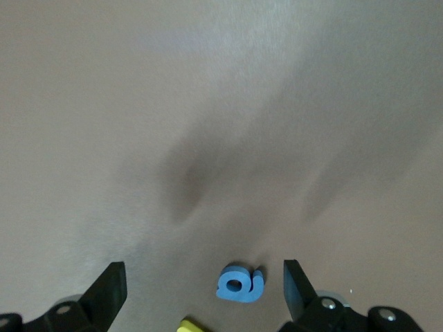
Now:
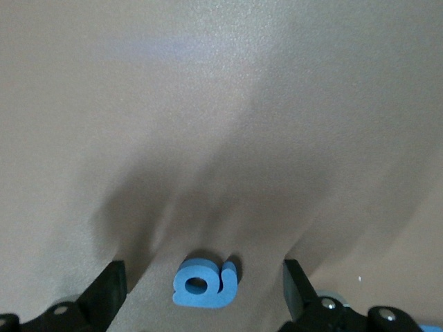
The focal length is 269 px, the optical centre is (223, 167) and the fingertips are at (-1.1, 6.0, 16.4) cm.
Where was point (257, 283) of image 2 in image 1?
[276, 286]
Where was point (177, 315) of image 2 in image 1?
[217, 305]
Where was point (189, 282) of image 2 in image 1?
[229, 282]
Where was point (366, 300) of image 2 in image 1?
[369, 303]
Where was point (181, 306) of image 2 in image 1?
[221, 299]
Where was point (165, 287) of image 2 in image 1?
[210, 284]
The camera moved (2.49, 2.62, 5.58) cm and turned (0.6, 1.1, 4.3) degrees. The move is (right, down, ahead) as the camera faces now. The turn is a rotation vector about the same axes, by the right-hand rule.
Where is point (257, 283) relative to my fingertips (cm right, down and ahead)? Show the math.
Match in image 1: (276, 286)
Lens distortion: small
Corrected for the turn = (276, 286) rotated by (-0.6, -1.1, -4.3) degrees = (280, 285)
Shift in x = 280 − 257 = 23 px
Pixels from centre = 280 − 223 = 57 px
Depth = (focal length × move right − pixels from centre × move ahead) / shift = (269 × 2.49 − 57 × 5.58) / 23 = (669.81 − 318.06) / 23 = 351.75 / 23 = 15.3 cm
Right of the camera = (x − centre x) × depth / focal length = (257 − 223) × 15.3 / 269 = 1.9 cm
Down from the camera = (y − centre y) × depth / focal length = (283 − 167) × 15.3 / 269 = 6.6 cm
From the fingertips = (right, down, depth) − fingertips = (1.9, 6.6, 15.3) − (-1.1, 6.0, 16.4) = (3.0, 0.6, -1.1) cm
Is that point where the fingertips would close? maybe
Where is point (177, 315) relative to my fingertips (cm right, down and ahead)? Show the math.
Match in image 1: (217, 305)
Lens distortion: small
Corrected for the turn = (217, 305) rotated by (-0.6, -1.1, -4.3) degrees = (222, 309)
Shift in x = 222 − 177 = 45 px
Pixels from centre = 222 − 223 = -1 px
Depth = (focal length × move right − pixels from centre × move ahead) / shift = (269 × 2.49 − (-1) × 5.58) / 45 = (669.81 − (-5.58)) / 45 = 675.39 / 45 = 15.0 cm
Right of the camera ≈ -2.6 cm
Down from the camera ≈ 8.4 cm
From the fingertips = (right, down, depth) − fingertips = (-2.6, 8.4, 15.0) − (-1.1, 6.0, 16.4) = (-1.5, 2.4, -1.4) cm
Is that point where the fingertips would close? no
